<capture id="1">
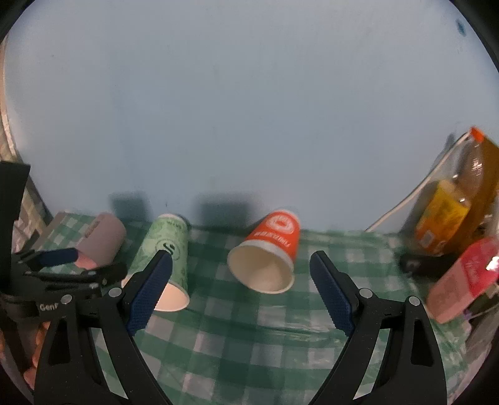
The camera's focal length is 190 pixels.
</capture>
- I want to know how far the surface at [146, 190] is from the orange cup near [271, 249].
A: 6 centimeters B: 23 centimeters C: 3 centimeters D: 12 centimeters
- B: 23 centimeters
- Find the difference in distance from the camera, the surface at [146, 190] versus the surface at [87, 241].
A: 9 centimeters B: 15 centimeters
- A: 9 centimeters
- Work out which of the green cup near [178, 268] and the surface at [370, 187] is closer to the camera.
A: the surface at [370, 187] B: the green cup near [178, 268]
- B: the green cup near [178, 268]
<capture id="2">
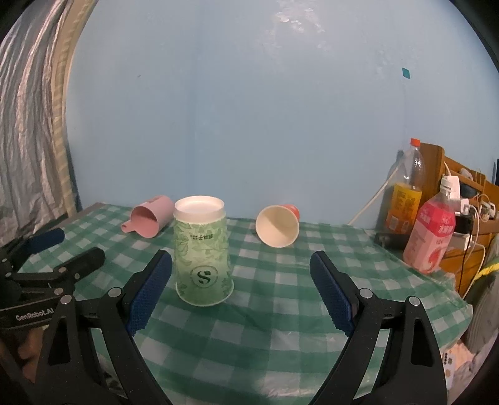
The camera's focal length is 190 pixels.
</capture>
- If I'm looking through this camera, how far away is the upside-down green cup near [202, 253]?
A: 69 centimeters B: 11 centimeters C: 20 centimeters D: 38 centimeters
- C: 20 centimeters
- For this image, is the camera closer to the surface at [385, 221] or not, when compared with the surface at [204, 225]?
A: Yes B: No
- B: No
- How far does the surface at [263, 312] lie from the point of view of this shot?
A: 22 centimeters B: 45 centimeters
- A: 22 centimeters
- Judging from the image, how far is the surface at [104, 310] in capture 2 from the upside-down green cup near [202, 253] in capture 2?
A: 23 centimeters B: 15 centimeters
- B: 15 centimeters
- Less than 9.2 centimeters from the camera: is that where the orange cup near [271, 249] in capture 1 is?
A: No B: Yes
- A: No
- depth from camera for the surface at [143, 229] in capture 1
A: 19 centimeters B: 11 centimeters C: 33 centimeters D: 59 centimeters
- C: 33 centimeters
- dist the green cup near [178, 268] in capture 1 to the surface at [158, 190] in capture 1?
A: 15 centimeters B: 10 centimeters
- A: 15 centimeters
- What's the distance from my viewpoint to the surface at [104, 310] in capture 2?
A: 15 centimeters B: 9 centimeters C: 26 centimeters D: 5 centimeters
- D: 5 centimeters
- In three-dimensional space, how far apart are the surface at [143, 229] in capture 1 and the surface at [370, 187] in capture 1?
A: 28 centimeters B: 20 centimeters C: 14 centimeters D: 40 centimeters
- D: 40 centimeters
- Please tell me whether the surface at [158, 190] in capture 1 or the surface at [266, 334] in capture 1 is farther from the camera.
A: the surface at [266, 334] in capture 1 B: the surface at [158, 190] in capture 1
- B: the surface at [158, 190] in capture 1
